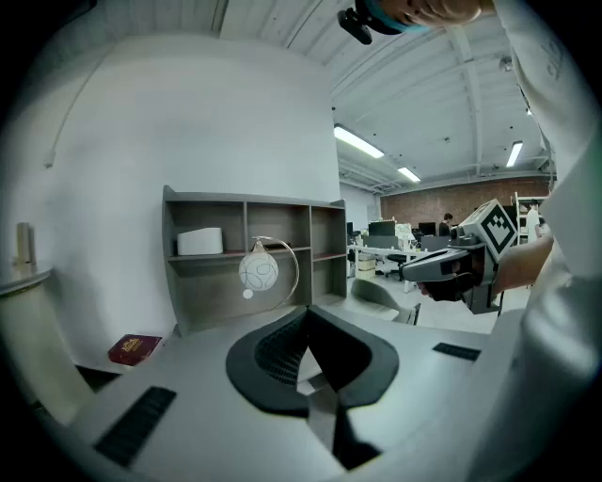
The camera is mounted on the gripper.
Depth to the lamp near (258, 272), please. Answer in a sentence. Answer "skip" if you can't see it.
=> The picture puts the lamp near (258, 272) at a depth of 1.4 ft.
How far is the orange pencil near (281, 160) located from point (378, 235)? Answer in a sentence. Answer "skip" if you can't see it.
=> skip
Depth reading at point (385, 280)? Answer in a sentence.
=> The estimated depth of point (385, 280) from the camera is 8.5 ft.
